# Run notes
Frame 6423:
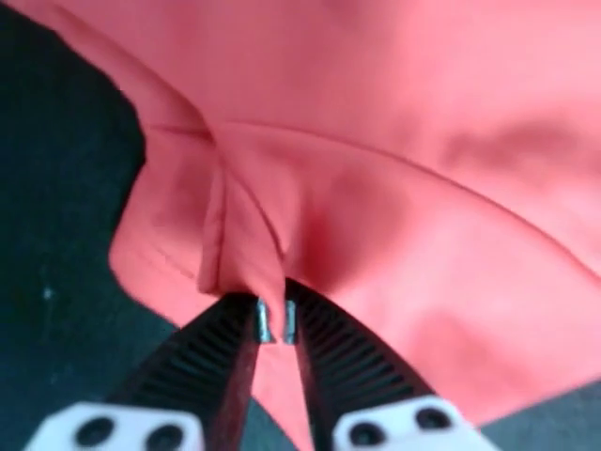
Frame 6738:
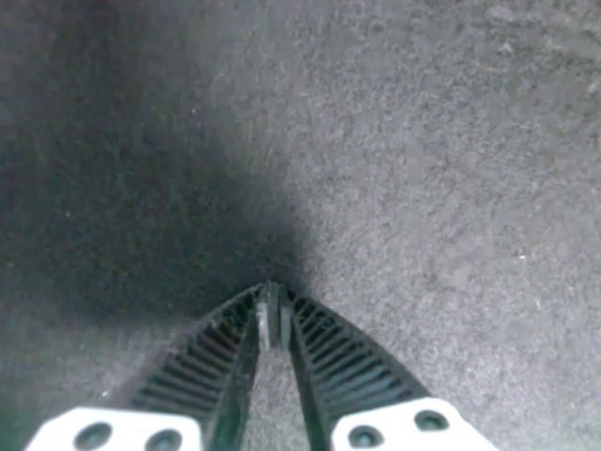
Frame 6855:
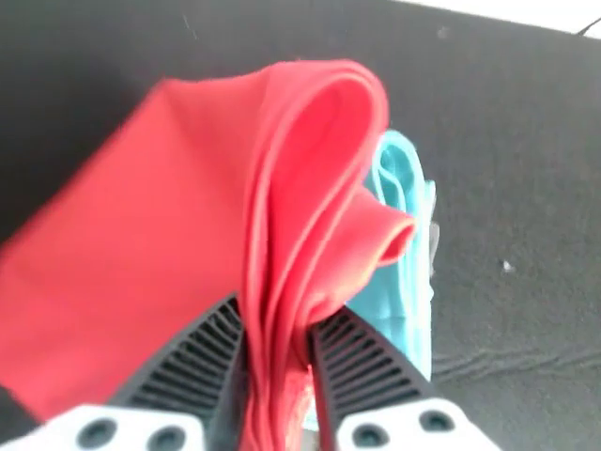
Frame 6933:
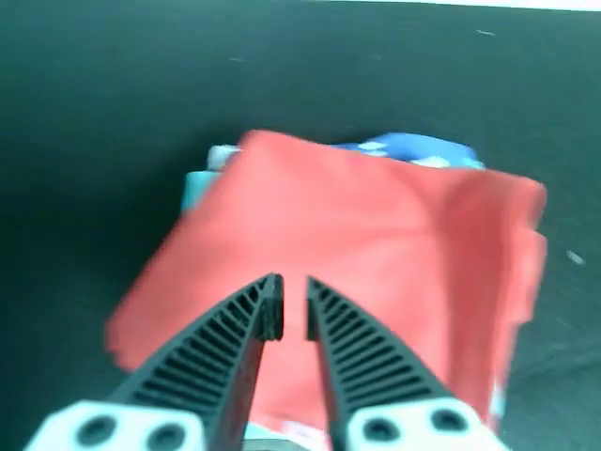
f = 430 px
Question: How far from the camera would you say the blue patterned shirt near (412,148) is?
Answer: roughly 11.7 inches

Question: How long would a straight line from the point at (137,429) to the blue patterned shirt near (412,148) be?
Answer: roughly 10.4 inches

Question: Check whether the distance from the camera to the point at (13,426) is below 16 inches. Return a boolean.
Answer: true

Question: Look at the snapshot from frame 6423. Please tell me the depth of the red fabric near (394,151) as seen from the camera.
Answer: roughly 4.6 inches

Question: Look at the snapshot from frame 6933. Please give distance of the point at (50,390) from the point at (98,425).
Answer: roughly 8.7 inches

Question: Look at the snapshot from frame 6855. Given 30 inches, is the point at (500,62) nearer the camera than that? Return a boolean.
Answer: true

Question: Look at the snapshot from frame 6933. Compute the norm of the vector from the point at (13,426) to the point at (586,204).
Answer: roughly 16.3 inches

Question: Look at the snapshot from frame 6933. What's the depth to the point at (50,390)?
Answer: roughly 10.0 inches

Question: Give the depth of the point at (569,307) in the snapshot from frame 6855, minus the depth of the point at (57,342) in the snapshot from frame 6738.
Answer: 8.6 inches

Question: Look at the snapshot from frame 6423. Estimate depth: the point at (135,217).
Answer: roughly 4.9 inches

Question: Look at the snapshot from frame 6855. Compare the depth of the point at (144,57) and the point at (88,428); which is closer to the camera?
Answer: the point at (88,428)

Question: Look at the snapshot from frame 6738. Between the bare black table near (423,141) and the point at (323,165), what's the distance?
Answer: roughly 1.2 inches

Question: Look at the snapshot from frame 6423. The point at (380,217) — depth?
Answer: roughly 4.8 inches

